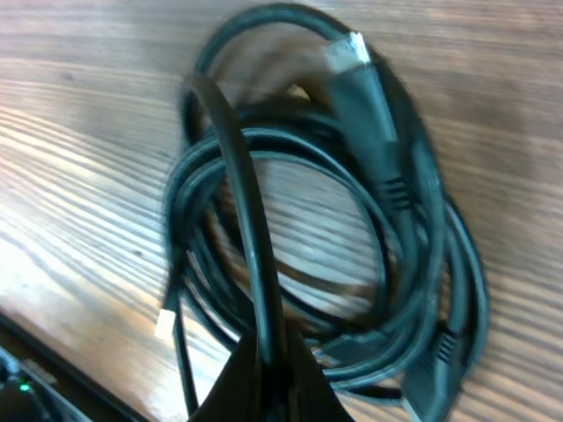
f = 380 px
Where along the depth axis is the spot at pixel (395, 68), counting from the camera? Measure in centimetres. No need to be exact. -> about 13 centimetres
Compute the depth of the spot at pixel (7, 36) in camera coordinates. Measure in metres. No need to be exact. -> about 0.23 metres
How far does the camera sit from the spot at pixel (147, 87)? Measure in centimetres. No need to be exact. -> about 18 centimetres
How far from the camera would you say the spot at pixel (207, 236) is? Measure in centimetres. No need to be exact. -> about 18 centimetres
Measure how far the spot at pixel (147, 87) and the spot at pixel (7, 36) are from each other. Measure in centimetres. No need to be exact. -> about 12 centimetres
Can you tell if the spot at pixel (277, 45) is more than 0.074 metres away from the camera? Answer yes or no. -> yes
